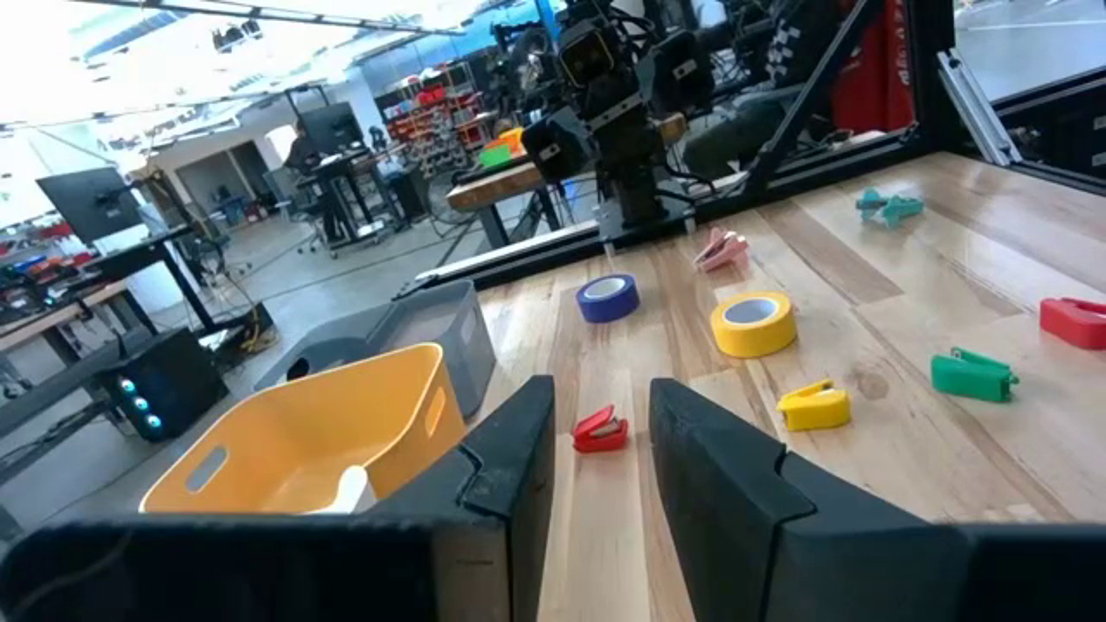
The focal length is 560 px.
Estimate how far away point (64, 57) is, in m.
4.014
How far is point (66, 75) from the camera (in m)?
4.012
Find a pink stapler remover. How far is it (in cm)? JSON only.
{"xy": [728, 244], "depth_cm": 59.6}
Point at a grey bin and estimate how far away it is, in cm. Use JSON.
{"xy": [455, 322], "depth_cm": 49.8}
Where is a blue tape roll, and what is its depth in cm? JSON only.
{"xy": [609, 301], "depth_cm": 56.5}
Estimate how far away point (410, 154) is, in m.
4.921
